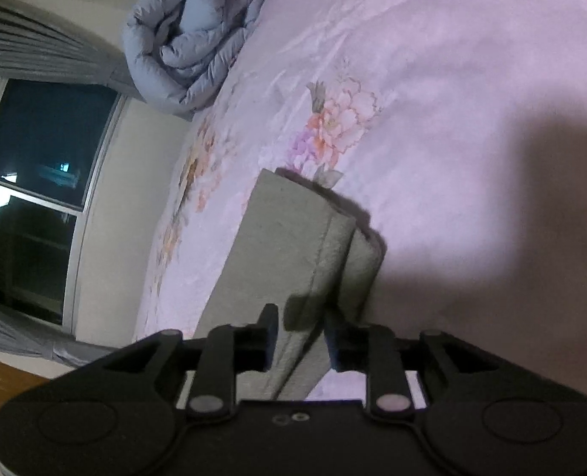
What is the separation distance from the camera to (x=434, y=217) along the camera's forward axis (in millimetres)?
119

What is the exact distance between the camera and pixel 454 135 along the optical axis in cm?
11.7

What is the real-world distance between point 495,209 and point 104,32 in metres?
2.035

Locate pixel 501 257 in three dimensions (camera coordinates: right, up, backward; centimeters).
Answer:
(7.1, -0.6, -9.1)

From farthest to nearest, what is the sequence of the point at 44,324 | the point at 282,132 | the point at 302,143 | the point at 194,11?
the point at 44,324, the point at 194,11, the point at 282,132, the point at 302,143

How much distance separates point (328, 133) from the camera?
8.18 inches

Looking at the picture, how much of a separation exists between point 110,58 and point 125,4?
34.5cm

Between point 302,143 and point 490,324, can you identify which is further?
point 302,143

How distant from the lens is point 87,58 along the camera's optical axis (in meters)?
1.226

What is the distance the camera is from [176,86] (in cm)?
70.6

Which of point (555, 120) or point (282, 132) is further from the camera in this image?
point (282, 132)

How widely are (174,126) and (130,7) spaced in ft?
2.654

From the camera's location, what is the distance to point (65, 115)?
1.392 meters

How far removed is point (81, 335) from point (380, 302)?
85.11 inches

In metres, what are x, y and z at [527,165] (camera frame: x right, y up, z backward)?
(0.081, 0.026, -0.087)

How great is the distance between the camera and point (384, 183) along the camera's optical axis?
0.149m

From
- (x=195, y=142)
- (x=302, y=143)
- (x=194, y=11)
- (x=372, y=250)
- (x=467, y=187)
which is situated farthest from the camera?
(x=195, y=142)

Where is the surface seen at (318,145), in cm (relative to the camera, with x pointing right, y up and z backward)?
(1.7, 6.4, -21.4)

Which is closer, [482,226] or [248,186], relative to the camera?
[482,226]

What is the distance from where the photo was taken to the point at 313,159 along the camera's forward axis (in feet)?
0.708

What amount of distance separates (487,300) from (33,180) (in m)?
2.112

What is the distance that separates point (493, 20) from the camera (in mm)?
103

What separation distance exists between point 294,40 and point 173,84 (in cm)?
48.4
